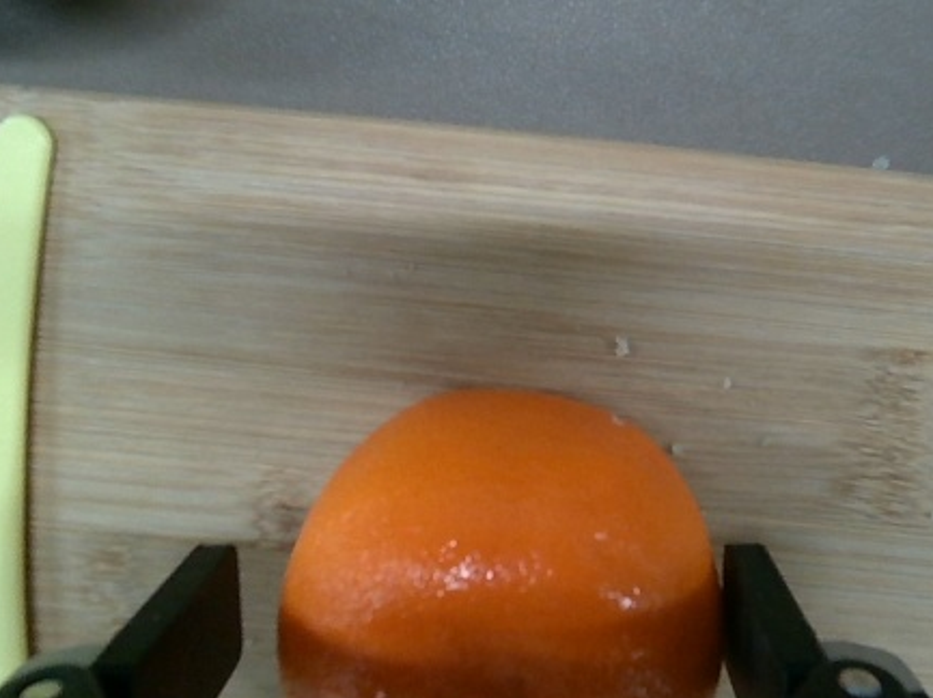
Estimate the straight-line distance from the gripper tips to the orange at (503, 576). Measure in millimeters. 46 mm.
